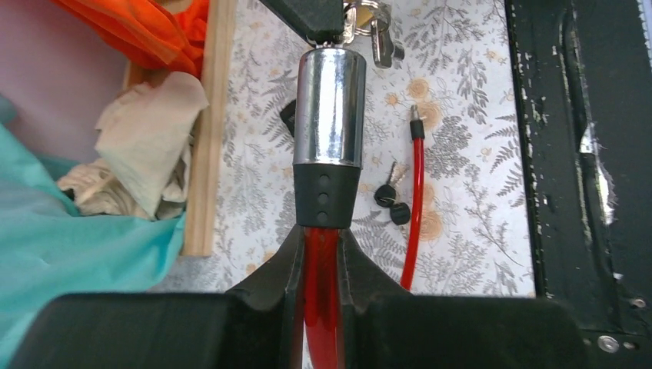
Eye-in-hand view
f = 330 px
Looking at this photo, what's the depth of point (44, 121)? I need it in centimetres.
56.6 cm
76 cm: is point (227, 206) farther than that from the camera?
no
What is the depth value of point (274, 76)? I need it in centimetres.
56.9 cm
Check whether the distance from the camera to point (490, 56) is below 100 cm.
yes
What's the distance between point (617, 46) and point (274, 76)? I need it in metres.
0.462 m
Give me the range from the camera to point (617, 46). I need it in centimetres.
36.2 cm
